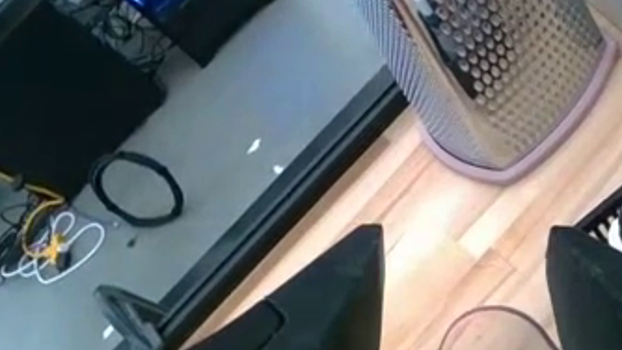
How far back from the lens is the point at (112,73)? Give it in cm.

Around 236.9 cm.

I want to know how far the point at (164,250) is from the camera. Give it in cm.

202.6 cm or so.

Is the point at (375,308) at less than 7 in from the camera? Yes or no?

yes

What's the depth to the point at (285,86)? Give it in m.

2.131 m, roughly.

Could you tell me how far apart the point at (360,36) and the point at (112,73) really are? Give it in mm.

My estimate is 951 mm.

